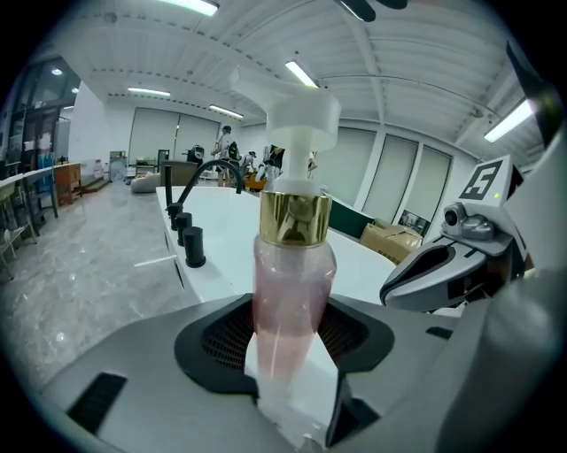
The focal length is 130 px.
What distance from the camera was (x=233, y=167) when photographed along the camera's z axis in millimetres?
505

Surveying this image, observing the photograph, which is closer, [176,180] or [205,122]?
[176,180]

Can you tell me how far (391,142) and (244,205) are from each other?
3.591 metres

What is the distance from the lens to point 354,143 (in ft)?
9.351

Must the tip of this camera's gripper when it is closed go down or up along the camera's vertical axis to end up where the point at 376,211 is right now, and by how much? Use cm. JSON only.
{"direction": "up", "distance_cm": 39.3}

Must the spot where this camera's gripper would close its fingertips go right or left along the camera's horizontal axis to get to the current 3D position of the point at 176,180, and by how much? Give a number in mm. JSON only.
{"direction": "left", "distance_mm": 1346}

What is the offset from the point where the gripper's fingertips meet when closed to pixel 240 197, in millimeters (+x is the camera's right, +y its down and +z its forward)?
(-390, -311, 1061)

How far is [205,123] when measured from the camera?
4135mm

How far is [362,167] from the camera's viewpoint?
9.396 ft

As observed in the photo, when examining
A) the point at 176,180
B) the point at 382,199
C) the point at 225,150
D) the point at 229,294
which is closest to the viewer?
the point at 229,294

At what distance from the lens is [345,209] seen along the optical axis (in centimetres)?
264.9

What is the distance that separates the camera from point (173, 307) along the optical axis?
571mm

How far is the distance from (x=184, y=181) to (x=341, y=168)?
11.336 ft

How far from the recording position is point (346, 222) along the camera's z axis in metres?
2.728

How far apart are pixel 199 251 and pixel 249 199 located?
3.164 feet

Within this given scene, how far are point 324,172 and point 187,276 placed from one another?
3.898 m

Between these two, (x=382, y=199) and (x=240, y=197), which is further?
(x=382, y=199)

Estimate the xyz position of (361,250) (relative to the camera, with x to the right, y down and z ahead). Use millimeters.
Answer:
(459, 146, 709)

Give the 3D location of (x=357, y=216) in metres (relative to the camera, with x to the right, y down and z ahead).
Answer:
(1.551, -0.199, 2.547)

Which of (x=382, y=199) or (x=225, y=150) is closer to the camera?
(x=225, y=150)

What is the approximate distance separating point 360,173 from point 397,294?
11.974ft

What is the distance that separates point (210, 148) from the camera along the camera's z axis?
4.732m

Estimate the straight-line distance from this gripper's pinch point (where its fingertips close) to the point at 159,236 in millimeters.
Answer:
1509

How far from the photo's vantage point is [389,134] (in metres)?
2.277

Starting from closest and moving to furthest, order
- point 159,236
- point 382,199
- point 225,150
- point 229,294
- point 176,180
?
point 229,294 → point 159,236 → point 176,180 → point 225,150 → point 382,199

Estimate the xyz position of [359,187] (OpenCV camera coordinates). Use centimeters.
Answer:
(192.4, -97.7, 301.1)

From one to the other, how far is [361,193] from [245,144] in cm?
490.4
